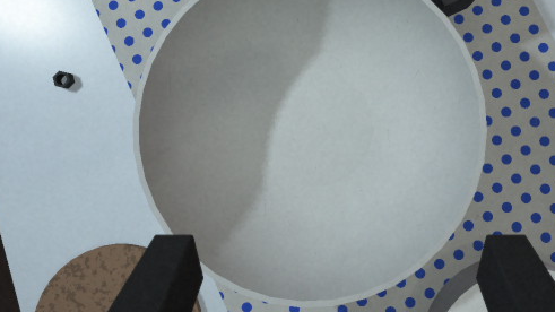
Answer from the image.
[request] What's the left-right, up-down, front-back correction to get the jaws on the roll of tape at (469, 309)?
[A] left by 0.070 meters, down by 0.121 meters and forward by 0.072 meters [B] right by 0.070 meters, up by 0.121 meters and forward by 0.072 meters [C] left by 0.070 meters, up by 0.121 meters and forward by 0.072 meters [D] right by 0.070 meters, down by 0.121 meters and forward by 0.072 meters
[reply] [D]
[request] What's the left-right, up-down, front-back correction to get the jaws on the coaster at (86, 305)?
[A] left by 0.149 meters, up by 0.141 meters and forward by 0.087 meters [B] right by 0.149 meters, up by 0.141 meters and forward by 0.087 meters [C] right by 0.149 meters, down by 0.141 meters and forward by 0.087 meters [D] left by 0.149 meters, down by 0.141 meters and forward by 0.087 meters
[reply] [D]
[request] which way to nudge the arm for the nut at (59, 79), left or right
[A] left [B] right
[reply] [A]
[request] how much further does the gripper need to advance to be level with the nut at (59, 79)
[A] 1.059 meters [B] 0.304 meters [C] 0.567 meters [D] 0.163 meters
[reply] [D]
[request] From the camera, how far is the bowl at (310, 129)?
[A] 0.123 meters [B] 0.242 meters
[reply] [B]
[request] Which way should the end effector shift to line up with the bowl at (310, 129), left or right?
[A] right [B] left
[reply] [B]
